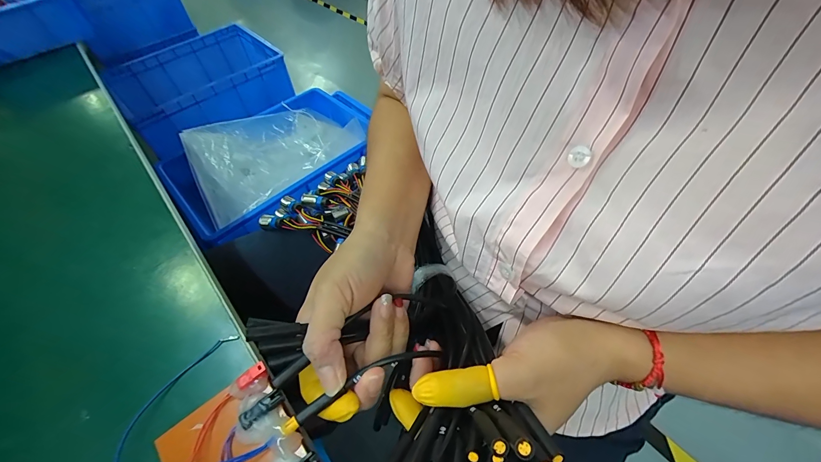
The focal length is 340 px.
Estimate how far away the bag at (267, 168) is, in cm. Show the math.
Edge pixels: (200, 193), (360, 123)
Physical size ≈ 40.1 cm
Size in pixels = √((360 − 200)² + (193 − 123)²) = 175 px
Depth = focal length × physical size ÷ size in pixels = 340 × 40.1 ÷ 175 = 77.9 cm
